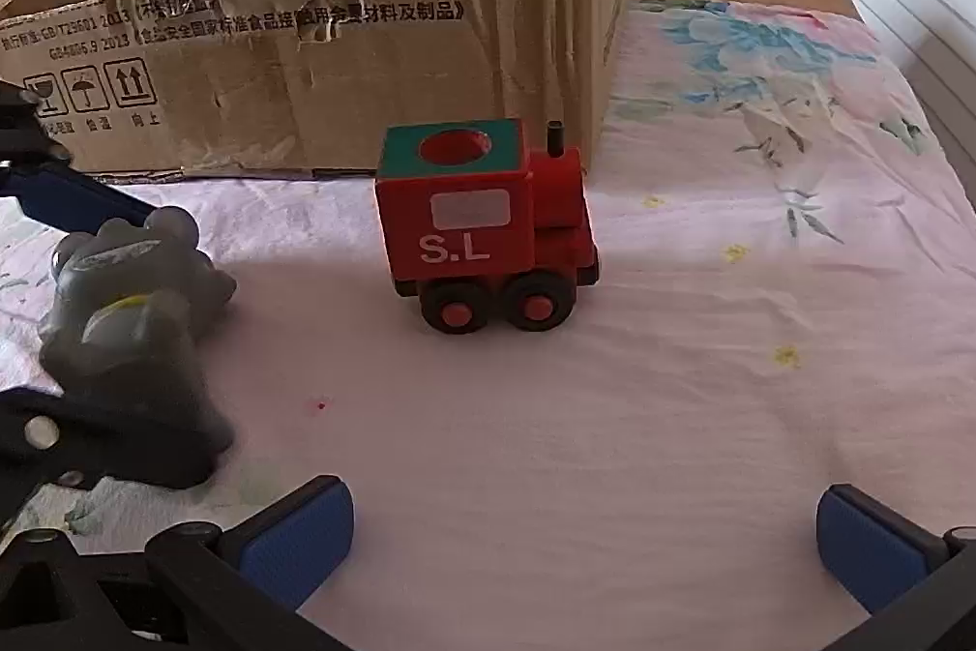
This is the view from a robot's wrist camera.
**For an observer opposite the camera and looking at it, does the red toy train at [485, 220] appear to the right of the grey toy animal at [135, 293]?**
No

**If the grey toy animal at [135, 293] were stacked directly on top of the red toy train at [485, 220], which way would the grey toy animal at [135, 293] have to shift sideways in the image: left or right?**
Right

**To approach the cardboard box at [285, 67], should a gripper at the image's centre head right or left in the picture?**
Left

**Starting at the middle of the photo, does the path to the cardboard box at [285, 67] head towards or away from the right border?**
Away from

